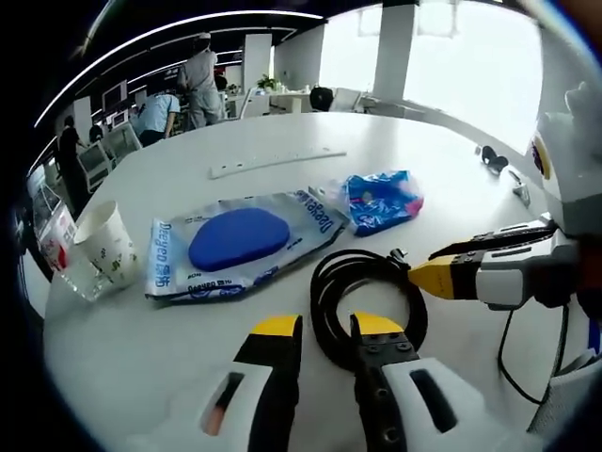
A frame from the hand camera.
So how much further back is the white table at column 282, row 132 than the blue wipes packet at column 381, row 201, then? 28.0 cm
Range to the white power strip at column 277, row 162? 36.8 cm
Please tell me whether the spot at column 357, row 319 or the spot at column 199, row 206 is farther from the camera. the spot at column 199, row 206
